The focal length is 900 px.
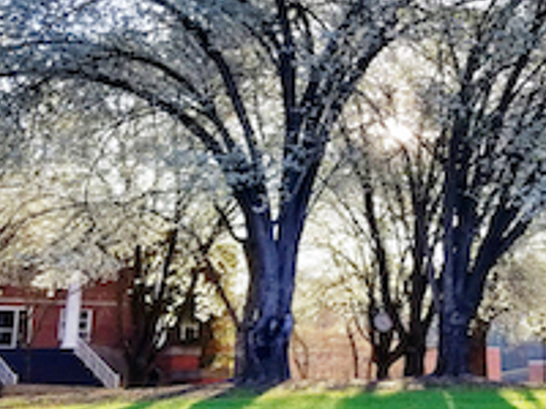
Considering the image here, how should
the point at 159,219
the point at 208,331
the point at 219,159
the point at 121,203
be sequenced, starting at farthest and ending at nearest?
the point at 208,331, the point at 159,219, the point at 121,203, the point at 219,159

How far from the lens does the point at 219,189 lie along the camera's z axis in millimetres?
16256

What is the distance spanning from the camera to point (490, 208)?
56.2ft

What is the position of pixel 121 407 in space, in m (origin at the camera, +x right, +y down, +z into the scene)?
(-1.93, 2.71, 13.24)

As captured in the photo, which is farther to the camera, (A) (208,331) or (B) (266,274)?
(A) (208,331)

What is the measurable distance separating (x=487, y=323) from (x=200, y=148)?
10.8 meters

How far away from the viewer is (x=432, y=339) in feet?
107

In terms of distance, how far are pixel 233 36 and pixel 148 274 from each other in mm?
12180

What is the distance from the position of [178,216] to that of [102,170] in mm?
2417

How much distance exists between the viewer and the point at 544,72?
660 inches

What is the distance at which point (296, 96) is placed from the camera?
16854 millimetres

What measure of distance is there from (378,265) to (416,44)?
7.47 metres

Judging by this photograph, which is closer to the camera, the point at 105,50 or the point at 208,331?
the point at 105,50

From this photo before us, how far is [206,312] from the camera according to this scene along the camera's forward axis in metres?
32.4

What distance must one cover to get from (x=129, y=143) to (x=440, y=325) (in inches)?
295

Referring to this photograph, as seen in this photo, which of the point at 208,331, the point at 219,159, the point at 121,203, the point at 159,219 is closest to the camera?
the point at 219,159

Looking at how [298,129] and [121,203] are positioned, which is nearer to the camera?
[298,129]

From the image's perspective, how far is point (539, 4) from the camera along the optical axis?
49.6 feet

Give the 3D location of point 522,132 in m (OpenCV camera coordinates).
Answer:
(4.40, -1.26, 15.43)

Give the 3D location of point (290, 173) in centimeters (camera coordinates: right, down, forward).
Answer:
(34, -55, 1581)

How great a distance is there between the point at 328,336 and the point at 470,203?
23.6 meters

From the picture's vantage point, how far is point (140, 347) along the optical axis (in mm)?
27885

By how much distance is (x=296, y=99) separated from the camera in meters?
16.6
